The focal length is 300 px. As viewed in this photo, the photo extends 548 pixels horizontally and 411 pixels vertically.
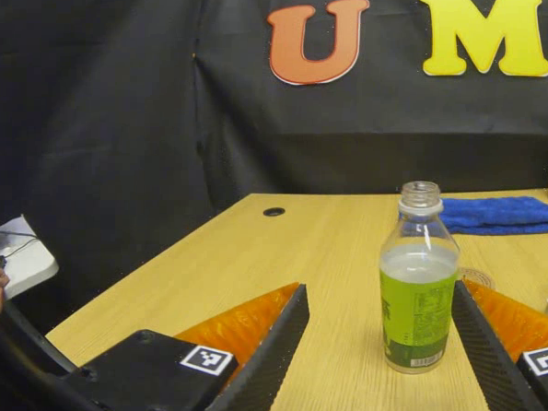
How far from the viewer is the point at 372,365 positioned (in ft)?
0.750

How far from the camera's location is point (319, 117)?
71.6 cm

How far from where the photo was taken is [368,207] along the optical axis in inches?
25.07

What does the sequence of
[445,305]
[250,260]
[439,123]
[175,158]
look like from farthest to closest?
[175,158], [439,123], [250,260], [445,305]

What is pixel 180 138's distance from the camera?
2.780 feet

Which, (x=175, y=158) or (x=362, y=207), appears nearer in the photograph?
(x=362, y=207)

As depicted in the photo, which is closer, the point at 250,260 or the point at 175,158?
the point at 250,260

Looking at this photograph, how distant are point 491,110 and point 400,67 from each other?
9.98 inches

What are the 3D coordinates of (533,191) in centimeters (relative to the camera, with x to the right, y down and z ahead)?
(61.6, -2.0, 50.7)

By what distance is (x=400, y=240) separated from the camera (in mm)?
170

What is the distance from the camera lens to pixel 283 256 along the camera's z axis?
18.96 inches

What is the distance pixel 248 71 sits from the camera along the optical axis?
0.777 m

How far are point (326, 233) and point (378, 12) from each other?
2.071ft

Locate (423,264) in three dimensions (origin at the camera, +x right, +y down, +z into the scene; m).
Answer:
(0.087, 0.043, 0.159)

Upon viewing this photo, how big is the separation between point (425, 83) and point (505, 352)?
68.6 centimetres

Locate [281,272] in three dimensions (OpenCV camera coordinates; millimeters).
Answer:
(6, 112, 432)

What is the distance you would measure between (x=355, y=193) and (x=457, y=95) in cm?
38.4

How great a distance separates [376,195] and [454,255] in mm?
572

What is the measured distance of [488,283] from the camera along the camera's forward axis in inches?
11.38

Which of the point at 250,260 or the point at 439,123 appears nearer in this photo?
the point at 250,260

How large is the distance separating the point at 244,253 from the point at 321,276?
15.8 cm

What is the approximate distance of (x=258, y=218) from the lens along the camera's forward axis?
26.34 inches

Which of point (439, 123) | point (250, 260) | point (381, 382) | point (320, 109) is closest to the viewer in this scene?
point (381, 382)
